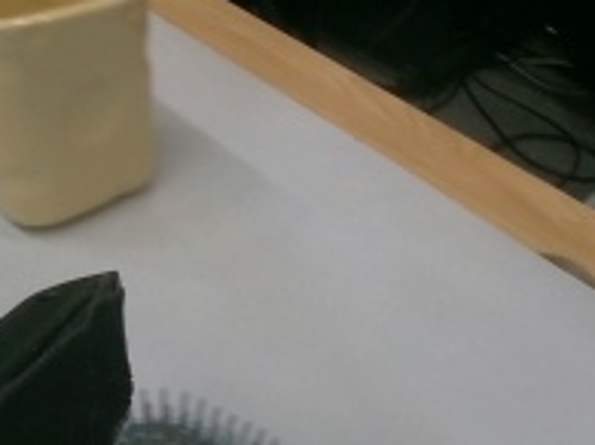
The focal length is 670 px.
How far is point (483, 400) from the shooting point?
0.287 m

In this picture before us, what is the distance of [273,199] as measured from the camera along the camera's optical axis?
380 millimetres

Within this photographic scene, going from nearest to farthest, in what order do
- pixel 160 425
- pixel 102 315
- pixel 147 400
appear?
pixel 102 315 → pixel 160 425 → pixel 147 400

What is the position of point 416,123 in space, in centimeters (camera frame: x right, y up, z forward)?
(9.1, 7.4, 50.2)

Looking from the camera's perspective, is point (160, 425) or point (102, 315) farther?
point (160, 425)

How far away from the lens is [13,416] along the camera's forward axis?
6.4 centimetres

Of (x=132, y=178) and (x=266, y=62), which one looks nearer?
(x=132, y=178)

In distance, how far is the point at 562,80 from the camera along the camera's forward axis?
74.65 inches

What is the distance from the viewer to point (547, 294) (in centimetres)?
34.4

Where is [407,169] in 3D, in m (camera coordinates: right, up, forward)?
(0.076, 0.036, 0.455)

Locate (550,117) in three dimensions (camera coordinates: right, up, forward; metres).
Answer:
(0.670, 0.277, 1.732)

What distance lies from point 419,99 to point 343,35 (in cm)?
25.7

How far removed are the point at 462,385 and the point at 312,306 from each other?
0.080 meters

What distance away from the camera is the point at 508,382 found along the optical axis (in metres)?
0.297

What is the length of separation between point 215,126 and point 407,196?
0.130 m

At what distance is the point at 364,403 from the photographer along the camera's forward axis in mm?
281

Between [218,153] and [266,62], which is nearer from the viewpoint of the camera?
[218,153]

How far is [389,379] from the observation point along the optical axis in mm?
292

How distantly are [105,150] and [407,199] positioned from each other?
0.172 meters

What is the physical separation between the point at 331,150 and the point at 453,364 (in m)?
0.172

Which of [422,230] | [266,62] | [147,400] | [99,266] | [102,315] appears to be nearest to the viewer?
[102,315]

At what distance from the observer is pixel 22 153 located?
0.304 m

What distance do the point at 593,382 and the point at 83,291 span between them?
0.282 m
